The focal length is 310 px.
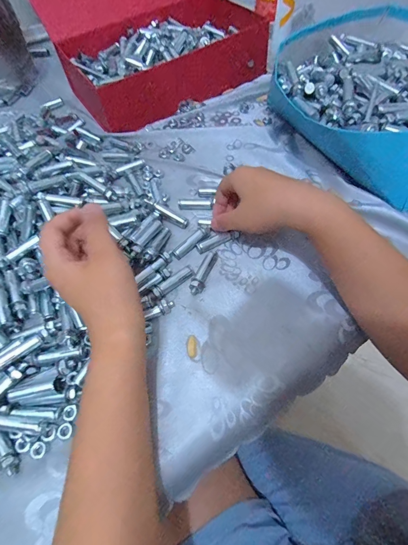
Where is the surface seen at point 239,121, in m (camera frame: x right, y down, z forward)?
(0.056, -0.233, 0.488)

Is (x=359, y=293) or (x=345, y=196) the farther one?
(x=345, y=196)

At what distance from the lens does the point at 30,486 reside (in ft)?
0.817

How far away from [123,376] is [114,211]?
208mm

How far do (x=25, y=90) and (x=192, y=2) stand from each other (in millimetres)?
343

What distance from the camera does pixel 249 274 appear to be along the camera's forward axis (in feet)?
1.114

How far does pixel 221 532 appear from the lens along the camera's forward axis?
0.341 metres

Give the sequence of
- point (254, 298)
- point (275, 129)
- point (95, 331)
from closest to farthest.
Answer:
point (95, 331), point (254, 298), point (275, 129)

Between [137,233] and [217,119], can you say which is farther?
[217,119]

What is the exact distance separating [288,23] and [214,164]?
0.315m

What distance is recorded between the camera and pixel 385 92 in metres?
0.358

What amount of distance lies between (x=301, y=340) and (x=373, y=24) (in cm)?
49.1

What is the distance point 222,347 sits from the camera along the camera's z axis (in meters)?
0.295

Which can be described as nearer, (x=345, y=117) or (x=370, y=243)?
(x=370, y=243)

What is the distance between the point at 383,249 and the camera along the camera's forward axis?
0.897ft

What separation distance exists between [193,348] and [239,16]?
22.96 inches

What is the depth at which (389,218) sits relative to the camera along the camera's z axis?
0.352 metres

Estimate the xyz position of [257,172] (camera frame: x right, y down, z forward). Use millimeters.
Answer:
(51, -96, 303)

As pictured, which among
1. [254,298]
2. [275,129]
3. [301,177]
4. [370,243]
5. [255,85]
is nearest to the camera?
[370,243]

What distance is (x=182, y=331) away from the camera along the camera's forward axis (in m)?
0.309

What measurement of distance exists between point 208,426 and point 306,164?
13.52 inches

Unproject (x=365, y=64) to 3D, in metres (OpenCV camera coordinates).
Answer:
(0.204, -0.262, 0.396)

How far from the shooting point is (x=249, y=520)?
1.177ft
